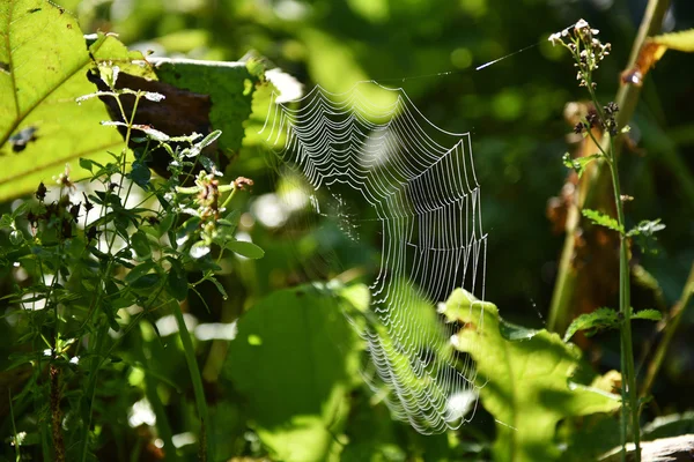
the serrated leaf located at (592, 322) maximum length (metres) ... 0.04
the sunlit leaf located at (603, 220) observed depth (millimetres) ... 818
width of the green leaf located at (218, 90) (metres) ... 0.08
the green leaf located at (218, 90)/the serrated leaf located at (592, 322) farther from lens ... green leaf
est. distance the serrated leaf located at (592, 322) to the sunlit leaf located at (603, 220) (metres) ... 0.07
